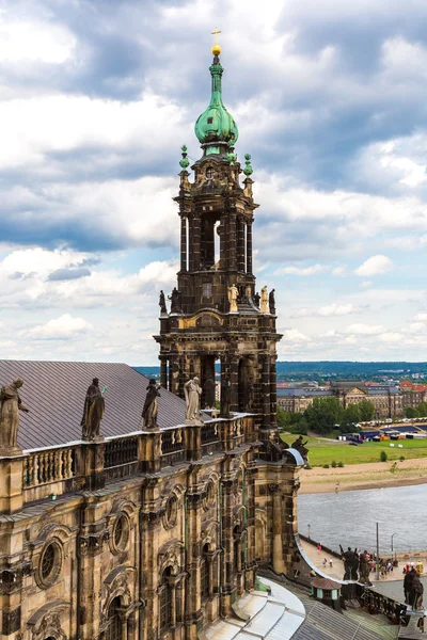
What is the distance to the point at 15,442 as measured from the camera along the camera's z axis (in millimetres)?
17406

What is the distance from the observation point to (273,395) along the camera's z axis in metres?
41.4

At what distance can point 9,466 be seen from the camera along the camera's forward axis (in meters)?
17.1

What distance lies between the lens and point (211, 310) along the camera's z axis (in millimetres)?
39344

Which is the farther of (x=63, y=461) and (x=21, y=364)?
(x=21, y=364)

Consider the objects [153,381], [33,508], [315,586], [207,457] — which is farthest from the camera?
[315,586]

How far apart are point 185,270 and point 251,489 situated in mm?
13713

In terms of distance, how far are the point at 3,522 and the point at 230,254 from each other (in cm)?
2614

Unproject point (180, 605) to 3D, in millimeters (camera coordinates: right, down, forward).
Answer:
(-1337, 11729, 27484)

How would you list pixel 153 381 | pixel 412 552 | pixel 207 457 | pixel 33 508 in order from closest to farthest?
pixel 33 508
pixel 153 381
pixel 207 457
pixel 412 552

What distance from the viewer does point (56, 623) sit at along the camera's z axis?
19.2 meters

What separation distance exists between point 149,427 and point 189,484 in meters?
4.68

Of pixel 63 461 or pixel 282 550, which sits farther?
pixel 282 550

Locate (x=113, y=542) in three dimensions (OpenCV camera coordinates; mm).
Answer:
(-3370, 7515, 22594)

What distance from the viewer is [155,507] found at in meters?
24.8

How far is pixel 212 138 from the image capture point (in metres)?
41.8

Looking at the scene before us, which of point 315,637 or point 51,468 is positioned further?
point 315,637

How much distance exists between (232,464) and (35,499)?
53.7 ft

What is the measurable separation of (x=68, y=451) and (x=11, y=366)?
20.2 ft

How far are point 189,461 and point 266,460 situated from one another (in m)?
13.6

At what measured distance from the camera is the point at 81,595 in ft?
66.9

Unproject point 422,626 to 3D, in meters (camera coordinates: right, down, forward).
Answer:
(11.68, 17.17, 37.44)

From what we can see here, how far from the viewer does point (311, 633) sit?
31.4 meters
